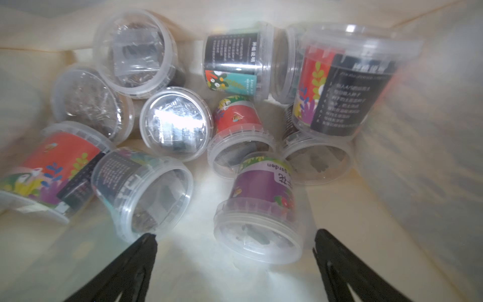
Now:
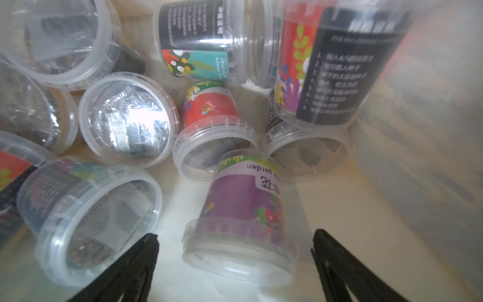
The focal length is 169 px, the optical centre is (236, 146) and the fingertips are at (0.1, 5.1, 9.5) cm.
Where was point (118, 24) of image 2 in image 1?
[176, 52]
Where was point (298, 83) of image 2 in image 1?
[313, 102]
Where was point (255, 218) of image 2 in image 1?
[274, 202]
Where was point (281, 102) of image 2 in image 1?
[299, 115]
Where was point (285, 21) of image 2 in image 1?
[306, 58]
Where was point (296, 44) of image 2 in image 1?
[314, 74]
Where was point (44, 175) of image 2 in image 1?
[112, 159]
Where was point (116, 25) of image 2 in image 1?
[175, 52]
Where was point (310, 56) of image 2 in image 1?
[324, 84]
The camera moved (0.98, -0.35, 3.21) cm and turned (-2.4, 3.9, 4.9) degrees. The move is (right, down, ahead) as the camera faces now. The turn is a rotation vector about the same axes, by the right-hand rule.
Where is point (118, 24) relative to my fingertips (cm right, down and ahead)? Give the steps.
Match in image 1: (176, 52)
Lens distortion: small
Without the rotation = (176, 52) rotated by (2.4, -3.9, -4.9) degrees = (152, 46)
Parallax in x = 152 - 118 = 34 px
Pixels from centre = 152 - 236 = -84 px
Depth = (focal length · move right - pixels from centre · move ahead) / parallax = (169 · 0.98 - (-84) · 3.21) / 34 = (165.62 - (-269.64)) / 34 = 435.26 / 34 = 12.8 cm
Right of the camera ≈ -8.9 cm
Down from the camera ≈ -8.6 cm
From the fingertips = (right, down, depth) - fingertips = (-8.9, -8.6, 12.8) - (0.1, 5.1, 9.5) = (-9.0, -13.7, 3.3) cm
If I closed now, would that point be between the fingertips? no
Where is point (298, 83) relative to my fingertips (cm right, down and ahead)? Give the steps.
Match in image 1: (313, 102)
Lens distortion: small, but non-square pixels can throw off triangulation
Depth ≈ 10.7 cm
Right of the camera ≈ 3.9 cm
Down from the camera ≈ -3.7 cm
From the fingertips = (right, down, depth) - fingertips = (3.9, -3.7, 10.7) - (0.1, 5.1, 9.5) = (3.8, -8.8, 1.2) cm
If I closed now, would that point be between the fingertips? no
